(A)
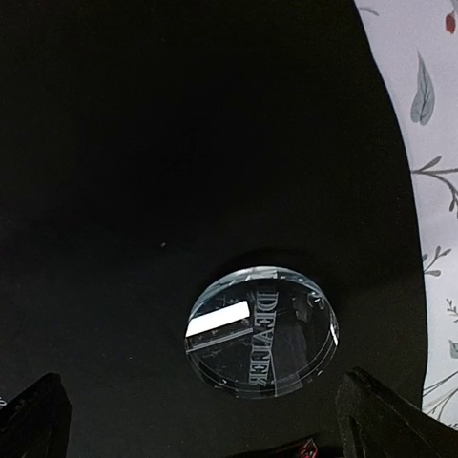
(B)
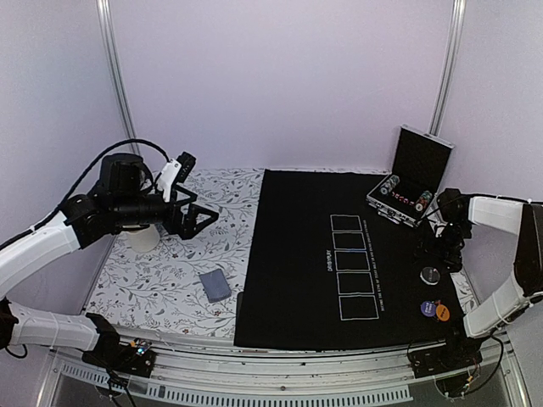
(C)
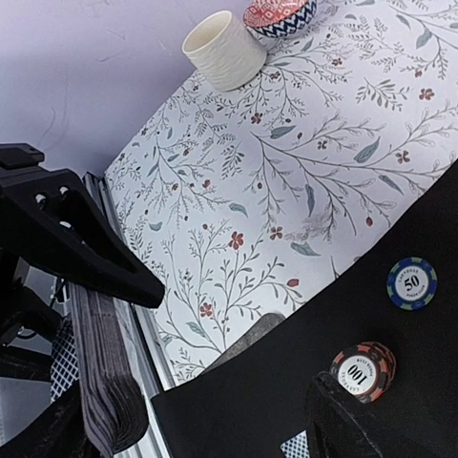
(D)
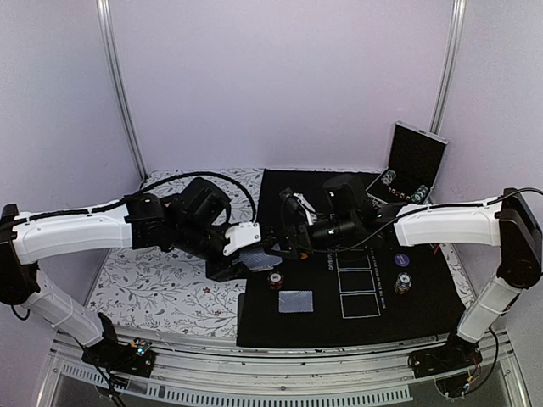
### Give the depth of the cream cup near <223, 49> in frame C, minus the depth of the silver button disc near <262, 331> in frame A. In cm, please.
26.0 cm

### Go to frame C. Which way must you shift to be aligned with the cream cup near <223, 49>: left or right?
right

